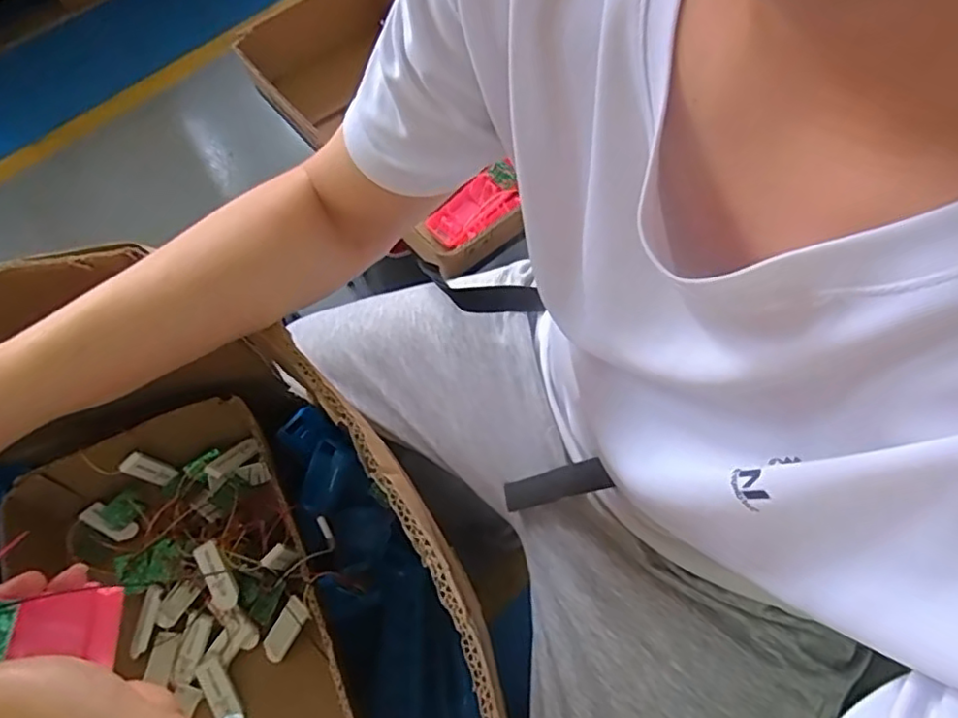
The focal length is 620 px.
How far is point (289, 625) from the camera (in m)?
0.526
